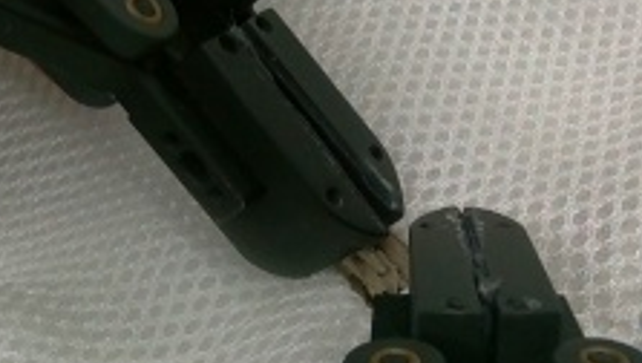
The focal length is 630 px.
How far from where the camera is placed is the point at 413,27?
0.141 meters

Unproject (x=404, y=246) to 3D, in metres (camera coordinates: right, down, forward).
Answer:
(0.014, 0.010, 0.100)

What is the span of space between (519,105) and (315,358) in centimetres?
5.9

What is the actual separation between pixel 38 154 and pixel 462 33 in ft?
0.327

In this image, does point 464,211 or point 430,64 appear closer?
point 464,211

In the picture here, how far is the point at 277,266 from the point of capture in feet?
0.329

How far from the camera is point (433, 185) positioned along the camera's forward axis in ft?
0.355

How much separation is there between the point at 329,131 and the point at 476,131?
2.7 centimetres

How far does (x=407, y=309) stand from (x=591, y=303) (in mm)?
28

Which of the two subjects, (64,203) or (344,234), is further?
(64,203)

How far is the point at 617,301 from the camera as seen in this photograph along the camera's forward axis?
8.4cm

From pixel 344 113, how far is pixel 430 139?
0.054ft

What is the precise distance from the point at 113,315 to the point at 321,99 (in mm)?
50

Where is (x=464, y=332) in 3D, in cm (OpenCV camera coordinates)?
(1.7, 1.8, 7.0)

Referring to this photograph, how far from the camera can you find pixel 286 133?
0.335ft

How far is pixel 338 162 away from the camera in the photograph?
0.355 ft

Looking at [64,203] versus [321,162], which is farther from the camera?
[64,203]

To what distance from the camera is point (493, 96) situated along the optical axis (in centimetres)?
11.7

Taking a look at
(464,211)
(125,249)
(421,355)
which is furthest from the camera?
(125,249)

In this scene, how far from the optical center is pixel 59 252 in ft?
0.428

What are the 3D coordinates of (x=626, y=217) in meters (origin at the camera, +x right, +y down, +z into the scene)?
(0.047, 0.005, 0.090)

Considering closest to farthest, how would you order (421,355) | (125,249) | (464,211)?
(421,355) < (464,211) < (125,249)

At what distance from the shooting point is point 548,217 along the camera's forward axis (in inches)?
3.76
